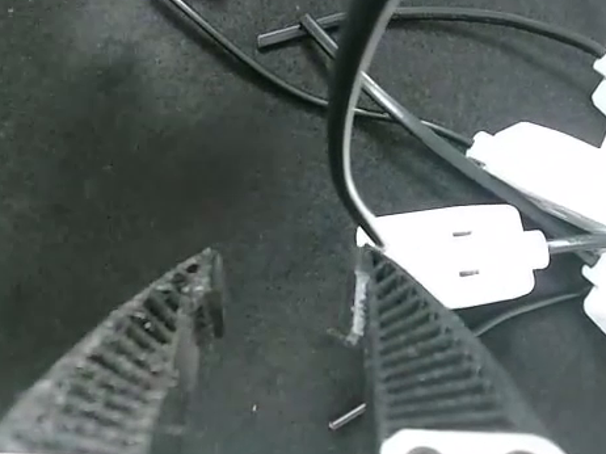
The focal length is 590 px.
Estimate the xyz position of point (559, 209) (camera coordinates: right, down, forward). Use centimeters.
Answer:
(8.2, -0.6, 19.6)

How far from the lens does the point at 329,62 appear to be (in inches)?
8.40

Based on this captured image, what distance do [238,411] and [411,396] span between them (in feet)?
0.319

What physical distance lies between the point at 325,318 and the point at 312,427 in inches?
1.26

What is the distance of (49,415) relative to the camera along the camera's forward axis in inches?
3.41

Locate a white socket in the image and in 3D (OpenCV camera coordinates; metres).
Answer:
[471, 257], at (0.049, 0.009, 0.177)

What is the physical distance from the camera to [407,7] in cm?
22.0

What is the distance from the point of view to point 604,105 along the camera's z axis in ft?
0.722

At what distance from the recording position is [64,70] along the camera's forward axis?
197 millimetres

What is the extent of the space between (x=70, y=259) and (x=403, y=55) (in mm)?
136

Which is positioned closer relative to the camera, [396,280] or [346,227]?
[396,280]

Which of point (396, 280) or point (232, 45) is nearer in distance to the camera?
point (396, 280)

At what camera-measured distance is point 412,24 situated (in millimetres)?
223

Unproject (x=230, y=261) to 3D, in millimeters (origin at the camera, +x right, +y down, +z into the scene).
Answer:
(-23, 11, 190)

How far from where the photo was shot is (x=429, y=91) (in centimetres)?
21.6

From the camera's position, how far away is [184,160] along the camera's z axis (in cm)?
19.6

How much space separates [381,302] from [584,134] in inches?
5.69
